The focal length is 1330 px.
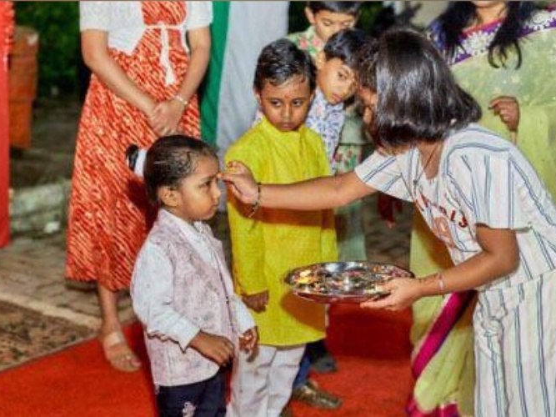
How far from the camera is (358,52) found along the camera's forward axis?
356 centimetres

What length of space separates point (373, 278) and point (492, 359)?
53 cm

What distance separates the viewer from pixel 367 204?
269 inches

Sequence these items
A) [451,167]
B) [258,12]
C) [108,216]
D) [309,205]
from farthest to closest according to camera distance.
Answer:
1. [258,12]
2. [108,216]
3. [309,205]
4. [451,167]

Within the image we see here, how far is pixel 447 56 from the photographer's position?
160 inches

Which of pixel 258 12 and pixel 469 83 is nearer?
pixel 469 83

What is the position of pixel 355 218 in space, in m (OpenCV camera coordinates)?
(0.26, 0.03, 4.48)

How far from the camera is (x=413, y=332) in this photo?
4001 mm

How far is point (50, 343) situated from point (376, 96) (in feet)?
6.88

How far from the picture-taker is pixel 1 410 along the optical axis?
4.05 meters

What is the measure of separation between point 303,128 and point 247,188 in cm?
42

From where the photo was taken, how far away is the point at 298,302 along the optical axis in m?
3.72

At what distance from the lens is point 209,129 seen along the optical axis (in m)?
6.47

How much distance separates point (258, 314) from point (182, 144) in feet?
2.02

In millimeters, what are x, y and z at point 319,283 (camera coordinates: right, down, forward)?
(111, 199, 3540)

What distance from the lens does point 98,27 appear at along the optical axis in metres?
4.25

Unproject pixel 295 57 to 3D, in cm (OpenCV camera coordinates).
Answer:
(5, -42, 374)

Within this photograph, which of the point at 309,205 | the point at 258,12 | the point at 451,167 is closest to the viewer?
the point at 451,167

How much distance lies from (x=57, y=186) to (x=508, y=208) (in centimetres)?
403

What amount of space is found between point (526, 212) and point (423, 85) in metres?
0.38

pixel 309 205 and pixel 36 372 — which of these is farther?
pixel 36 372

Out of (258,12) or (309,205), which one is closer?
(309,205)

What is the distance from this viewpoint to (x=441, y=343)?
152 inches
